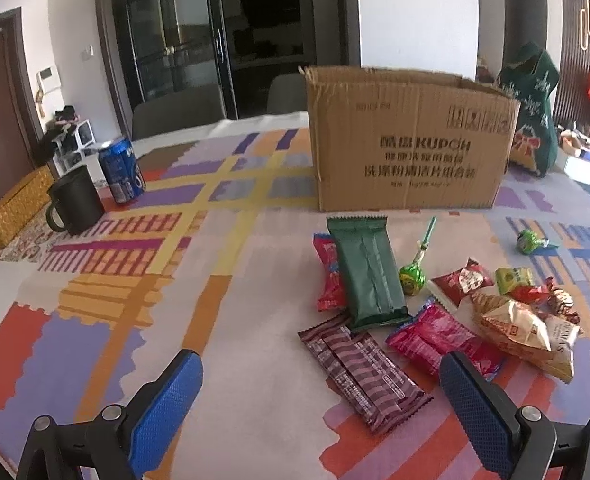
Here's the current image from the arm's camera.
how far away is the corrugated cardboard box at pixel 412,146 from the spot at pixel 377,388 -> around 22.8 cm
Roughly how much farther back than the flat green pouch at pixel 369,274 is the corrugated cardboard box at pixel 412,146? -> around 5.7 cm
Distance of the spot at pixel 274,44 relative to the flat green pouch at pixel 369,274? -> around 374.2 cm
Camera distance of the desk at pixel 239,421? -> around 16.0 cm
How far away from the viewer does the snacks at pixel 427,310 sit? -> around 19.9 cm
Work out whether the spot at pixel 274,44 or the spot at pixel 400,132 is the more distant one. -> the spot at pixel 274,44
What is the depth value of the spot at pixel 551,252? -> around 24.0 cm
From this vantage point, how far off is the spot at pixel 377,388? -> around 16.1 cm
